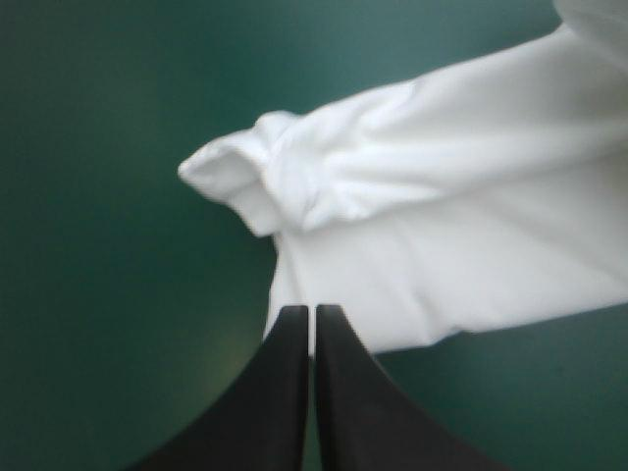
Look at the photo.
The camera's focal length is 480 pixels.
- Is the gap between the camera and the sleeve at pixel (236, 181) smaller than 0.16 m?
1) No 2) Yes
- 1)
- I'd like the distance from the camera to the spot at (172, 247).
1) 0.179 m 2) 0.320 m
- 2)
- Relative to the camera, is the spot at (161, 169) nearer than the spot at (249, 440)?
1) No 2) Yes
- 1)
- If you measured from the camera, how much farther would the spot at (235, 131) be than the spot at (577, 72)?
1) 0.147 m 2) 0.045 m 3) 0.265 m 4) 0.081 m
- 2)
- Find the distance between the spot at (203, 30) and the camera.
1) 0.198 m 2) 0.320 m
- 2)
- What depth does the camera see the spot at (72, 130) at?
1) 0.525 m 2) 0.339 m
- 2)
